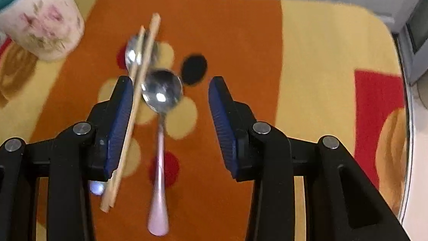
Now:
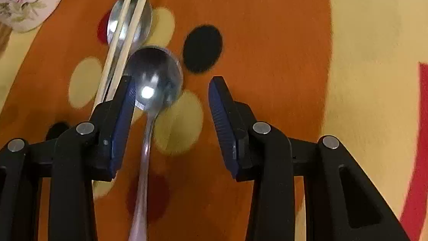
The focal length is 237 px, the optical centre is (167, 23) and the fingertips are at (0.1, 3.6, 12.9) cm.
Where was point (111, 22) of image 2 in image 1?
[127, 53]
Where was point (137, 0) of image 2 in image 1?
[147, 37]
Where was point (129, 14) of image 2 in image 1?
[141, 47]
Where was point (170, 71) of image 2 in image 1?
[174, 83]
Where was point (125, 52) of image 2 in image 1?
[142, 74]
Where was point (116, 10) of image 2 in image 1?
[132, 45]
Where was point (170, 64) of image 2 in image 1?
[174, 79]
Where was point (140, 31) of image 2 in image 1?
[150, 58]
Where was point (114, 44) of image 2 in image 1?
[133, 68]
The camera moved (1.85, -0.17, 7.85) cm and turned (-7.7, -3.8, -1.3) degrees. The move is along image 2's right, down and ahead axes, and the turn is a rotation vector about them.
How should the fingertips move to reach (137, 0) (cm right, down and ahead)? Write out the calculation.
In image 1: (147, 37)
Lens distortion: small
Without the rotation = (147, 37) rotated by (7.7, 3.8, 1.3) degrees = (163, 5)
Parallax in x = 163 - 137 = 26 px
Pixels from centre = 163 - 167 = -4 px
Depth = (focal length × move right - pixels from centre × move ahead) / parallax = (237 × 1.85 - (-4) × 7.85) / 26 = (438.45 - (-31.4)) / 26 = 469.85 / 26 = 18.1 cm
Right of the camera = (x - centre x) × depth / focal length = (137 - 167) × 18.1 / 237 = -2.3 cm
Down from the camera = (y - centre y) × depth / focal length = (0 - 23) × 18.1 / 237 = -1.8 cm
From the fingertips = (right, down, depth) - fingertips = (-2.3, -1.8, 18.1) - (0.1, 3.6, 12.9) = (-2.4, -5.4, 5.2) cm
Would the fingertips close on that exact spot? no
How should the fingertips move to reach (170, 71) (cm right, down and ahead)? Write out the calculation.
In image 1: (174, 83)
Lens distortion: small
Without the rotation = (174, 83) rotated by (7.7, 3.8, 1.3) degrees = (188, 51)
Parallax in y = 51 - 71 = -20 px
Pixels from centre = 51 - 23 = 28 px
Depth = (focal length × move down - pixels from centre × move ahead) / parallax = (237 × (-0.17) - 28 × 7.85) / (-20) = (-40.29 - 219.8) / (-20) = -260.09 / (-20) = 13.0 cm
Right of the camera = (x - centre x) × depth / focal length = (170 - 167) × 13.0 / 237 = 0.2 cm
Down from the camera = (y - centre y) × depth / focal length = (71 - 23) × 13.0 / 237 = 2.6 cm
From the fingertips = (right, down, depth) - fingertips = (0.2, 2.6, 13.0) - (0.1, 3.6, 12.9) = (0.1, -1.0, 0.1) cm
Would the fingertips close on that exact spot? yes
